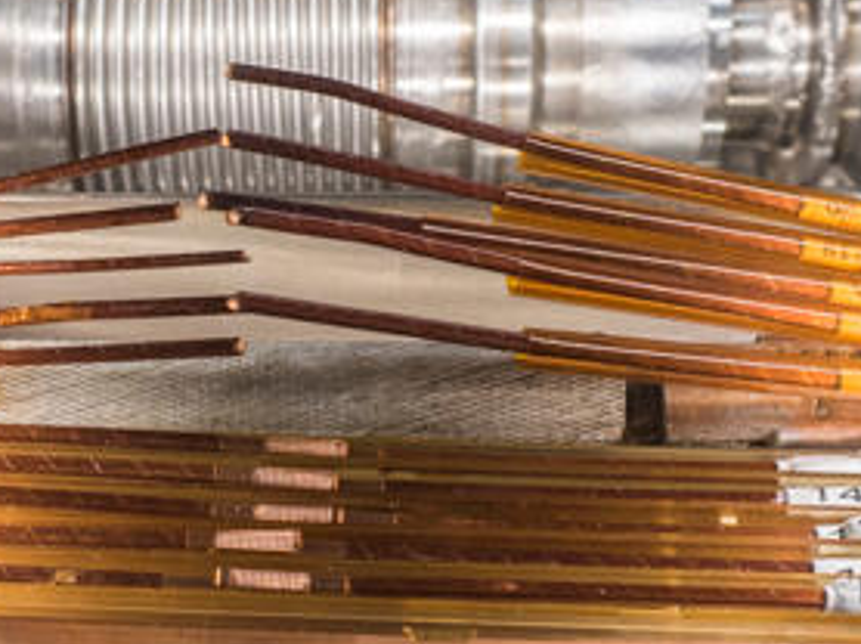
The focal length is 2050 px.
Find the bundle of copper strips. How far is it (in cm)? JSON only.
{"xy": [447, 503], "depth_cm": 31.5}
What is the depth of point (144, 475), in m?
0.32
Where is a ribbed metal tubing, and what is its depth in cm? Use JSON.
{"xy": [224, 20], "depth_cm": 43.2}
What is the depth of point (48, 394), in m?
0.34
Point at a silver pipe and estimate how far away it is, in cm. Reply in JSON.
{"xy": [66, 32], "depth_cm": 43.2}
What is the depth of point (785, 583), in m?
0.31
